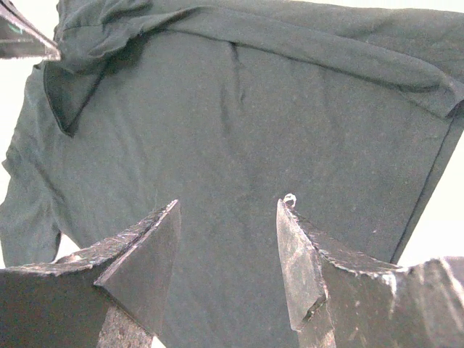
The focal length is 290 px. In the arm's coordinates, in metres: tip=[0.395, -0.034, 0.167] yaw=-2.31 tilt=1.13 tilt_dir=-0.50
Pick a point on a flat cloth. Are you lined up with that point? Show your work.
Flat cloth: at (239, 145)
Going straight down, the gripper lands at: (304, 218)
Gap right in the image ≈ -0.070 m
Gap up in the image ≈ 0.085 m
Image right, in the arm's axes = (cos(yaw), sin(yaw)) = (cos(-2.31), sin(-2.31)) = (-0.674, -0.739)
Image up, in the arm's axes = (-sin(yaw), cos(yaw)) = (0.739, -0.674)
Move = gap right · image right + gap up · image up = -0.070 · (-0.674, -0.739) + 0.085 · (0.739, -0.674) = (0.110, -0.006) m
Goal = tip + move = (0.395, -0.034) + (0.110, -0.006) = (0.505, -0.040) m
Distance to move = √(0.110² + (-0.006)²) = 0.110 m
Lined up (within 0.02 m)? 0.110 ≥ 0.02, so no
